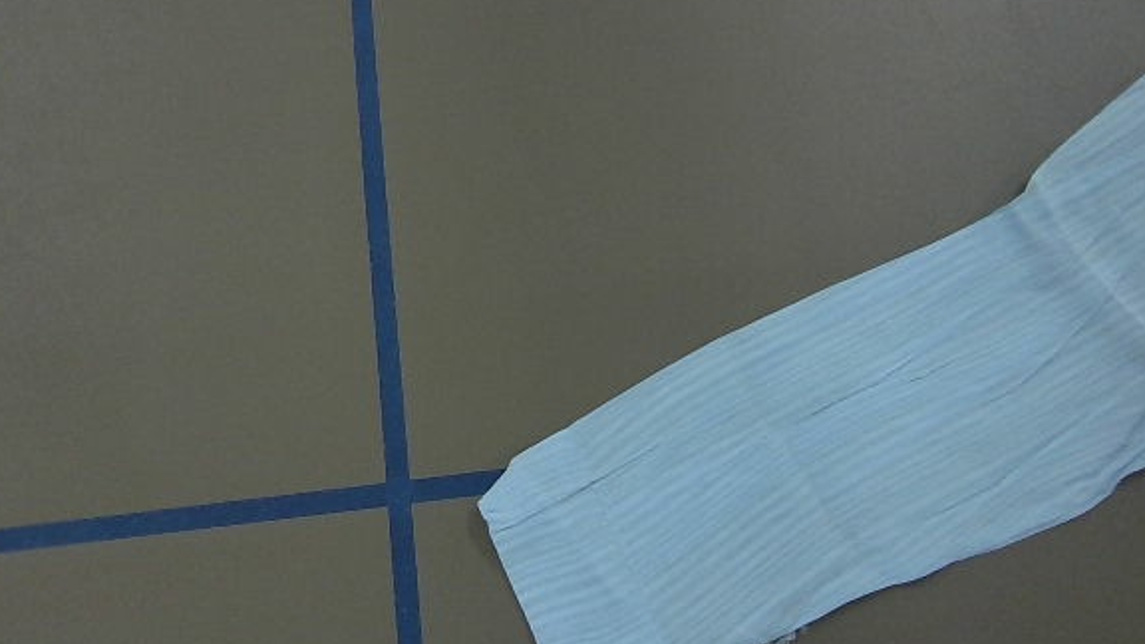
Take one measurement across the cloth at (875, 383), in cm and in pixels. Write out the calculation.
True span ≈ 12.8 cm
Opposite edges: (820, 293), (977, 551)
Apparent span = √((977 - 820)² + (551 - 293)²) = 302 px
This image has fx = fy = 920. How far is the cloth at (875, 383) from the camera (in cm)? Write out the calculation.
Depth = focal length · true span / apparent span = 920 · 12.8 / 302 = 39.0 cm
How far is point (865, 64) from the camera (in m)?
0.45
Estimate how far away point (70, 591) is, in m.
0.38
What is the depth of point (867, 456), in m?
0.40
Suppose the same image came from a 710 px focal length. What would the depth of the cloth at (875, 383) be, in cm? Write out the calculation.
Depth = focal length · true span / apparent span = 710 · 12.8 / 302 = 30.1 cm
